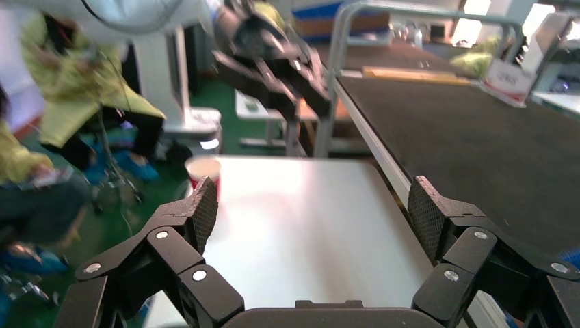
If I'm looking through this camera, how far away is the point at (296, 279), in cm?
Somewhere near 61.6 cm.

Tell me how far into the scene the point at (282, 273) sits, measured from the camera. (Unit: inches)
About 24.7 in.

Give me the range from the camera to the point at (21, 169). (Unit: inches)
46.5 in or so.

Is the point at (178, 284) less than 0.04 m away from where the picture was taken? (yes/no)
no

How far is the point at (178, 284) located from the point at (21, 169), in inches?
Looks like 59.8 in.

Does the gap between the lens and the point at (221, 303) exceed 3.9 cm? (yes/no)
yes

